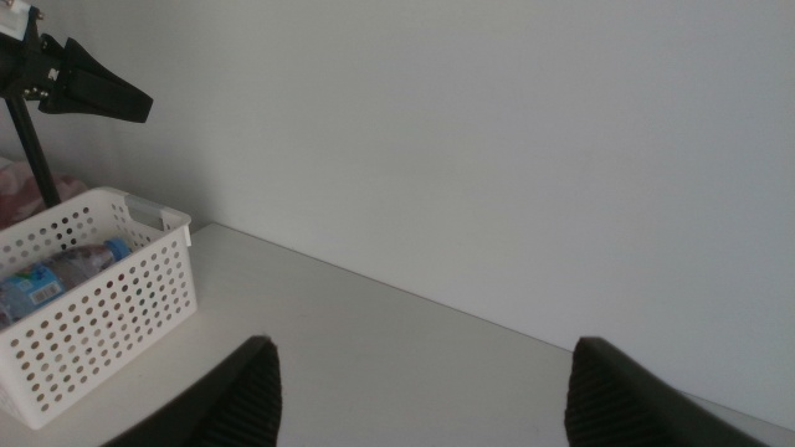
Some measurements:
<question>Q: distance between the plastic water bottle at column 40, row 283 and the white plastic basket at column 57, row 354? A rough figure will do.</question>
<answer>It's about 10cm.</answer>
